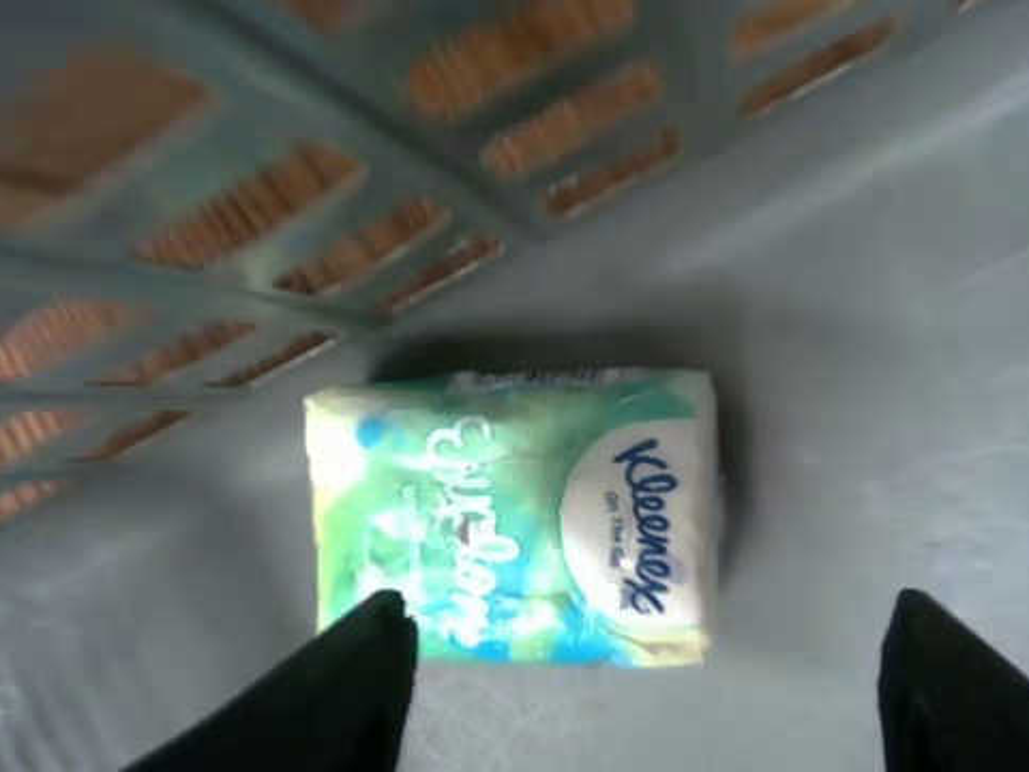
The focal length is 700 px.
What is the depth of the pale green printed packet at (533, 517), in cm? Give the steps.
Real span ≈ 7.0 cm
Opposite edges: (316, 517), (719, 517)
Span in the image = 719 − 316 = 403 px
Depth = focal length × real span / span in the image = 700 × 7.0 / 403 = 12.2 cm
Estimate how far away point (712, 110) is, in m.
0.113
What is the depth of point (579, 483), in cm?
11.3
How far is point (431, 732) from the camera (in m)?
0.154
